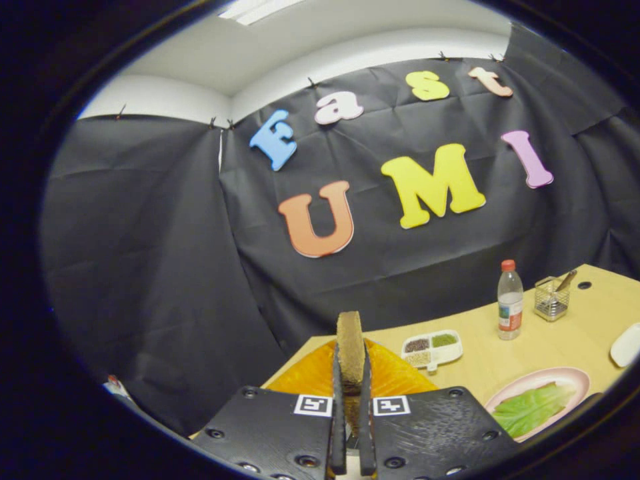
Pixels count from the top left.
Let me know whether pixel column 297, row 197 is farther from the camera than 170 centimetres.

no

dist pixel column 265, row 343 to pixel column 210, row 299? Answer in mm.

361 millimetres

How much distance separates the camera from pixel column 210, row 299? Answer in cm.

The camera is 79.3 centimetres from pixel column 210, row 299.

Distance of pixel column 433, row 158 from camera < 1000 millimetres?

yes

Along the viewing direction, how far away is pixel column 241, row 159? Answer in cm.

It's roughly 97.8 centimetres from the lens.

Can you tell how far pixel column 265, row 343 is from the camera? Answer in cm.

Roughly 90.3 centimetres from the viewpoint.

